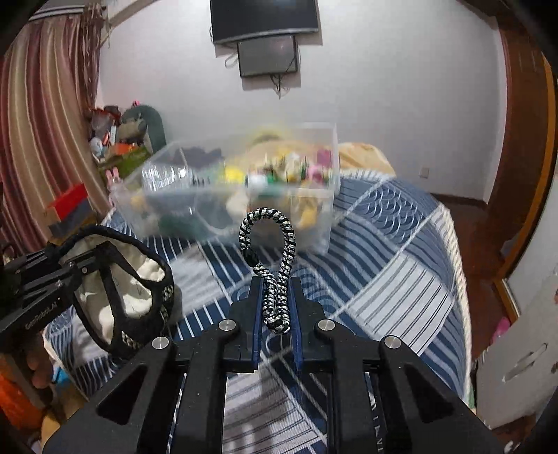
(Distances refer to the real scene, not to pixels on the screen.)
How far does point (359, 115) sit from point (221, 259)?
5.049ft

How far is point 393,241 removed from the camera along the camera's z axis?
184mm

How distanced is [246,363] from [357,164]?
0.771m

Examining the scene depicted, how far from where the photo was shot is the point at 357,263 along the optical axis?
0.180 meters

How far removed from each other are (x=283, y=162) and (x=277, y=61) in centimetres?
140.5

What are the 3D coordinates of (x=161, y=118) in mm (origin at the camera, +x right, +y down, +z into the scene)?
(-960, -983, 1495)

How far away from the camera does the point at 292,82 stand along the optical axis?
4.062ft

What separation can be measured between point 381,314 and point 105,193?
79.74 inches

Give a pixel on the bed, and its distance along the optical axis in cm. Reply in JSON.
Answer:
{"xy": [401, 251], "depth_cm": 17.4}

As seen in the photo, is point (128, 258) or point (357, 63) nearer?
point (128, 258)

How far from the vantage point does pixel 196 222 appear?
0.212m

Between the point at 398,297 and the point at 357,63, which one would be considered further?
the point at 357,63

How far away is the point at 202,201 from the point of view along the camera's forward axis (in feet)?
0.607

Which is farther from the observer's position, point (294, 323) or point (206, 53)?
point (206, 53)

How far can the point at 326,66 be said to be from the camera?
3.686 feet

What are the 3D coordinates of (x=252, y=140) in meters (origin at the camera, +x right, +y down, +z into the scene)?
(-0.030, -0.133, 0.293)

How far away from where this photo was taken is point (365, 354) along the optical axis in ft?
0.205

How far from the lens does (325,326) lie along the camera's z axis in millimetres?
74
